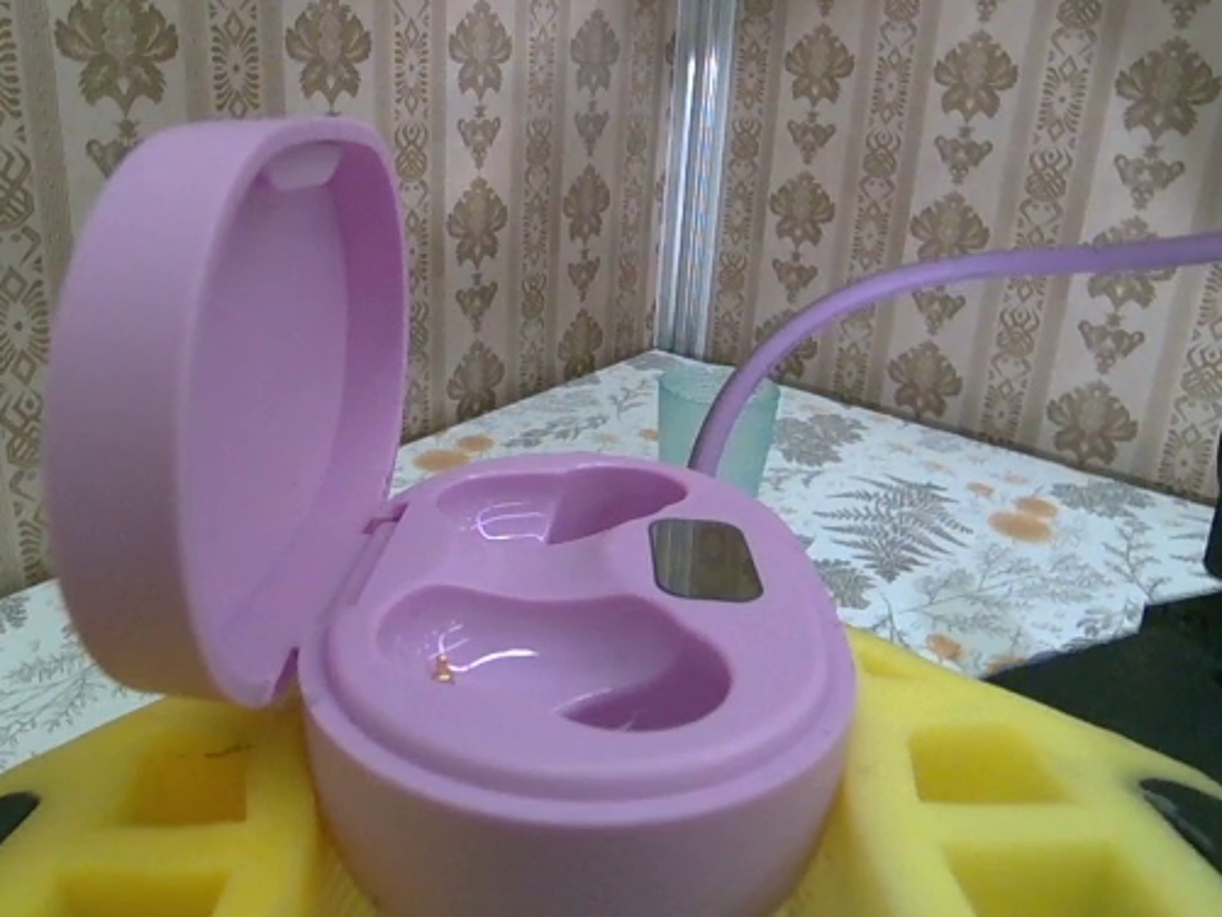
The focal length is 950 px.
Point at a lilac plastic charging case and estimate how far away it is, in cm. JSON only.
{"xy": [571, 674], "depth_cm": 7.0}
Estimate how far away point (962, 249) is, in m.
0.825
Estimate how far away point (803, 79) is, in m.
0.886
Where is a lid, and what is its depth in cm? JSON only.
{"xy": [230, 325], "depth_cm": 7.0}
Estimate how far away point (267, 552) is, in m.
0.075
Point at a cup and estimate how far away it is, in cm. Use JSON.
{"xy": [686, 391], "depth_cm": 60.5}
